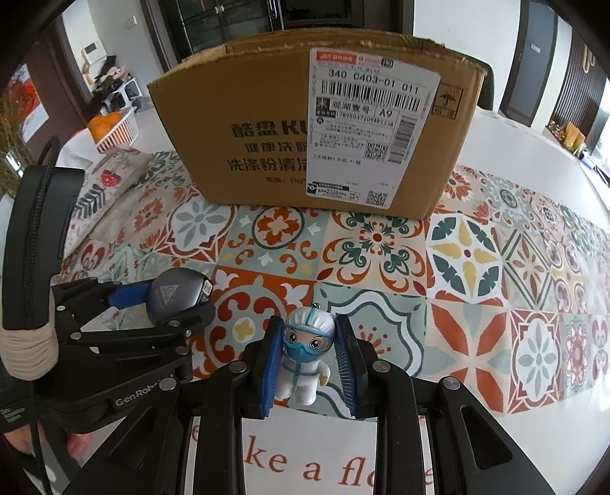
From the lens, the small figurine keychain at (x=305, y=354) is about 10.0 centimetres away.
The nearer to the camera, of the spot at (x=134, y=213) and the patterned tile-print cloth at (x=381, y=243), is the patterned tile-print cloth at (x=381, y=243).
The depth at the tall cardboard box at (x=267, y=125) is 14.5 centimetres.
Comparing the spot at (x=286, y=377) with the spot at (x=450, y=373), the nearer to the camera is the spot at (x=286, y=377).
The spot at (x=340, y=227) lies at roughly 21.4 centimetres from the camera.
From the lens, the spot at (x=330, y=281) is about 18.8 centimetres away.
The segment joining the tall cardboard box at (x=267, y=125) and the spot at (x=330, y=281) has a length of 12.9 centimetres.
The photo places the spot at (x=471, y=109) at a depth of 9.7 centimetres.
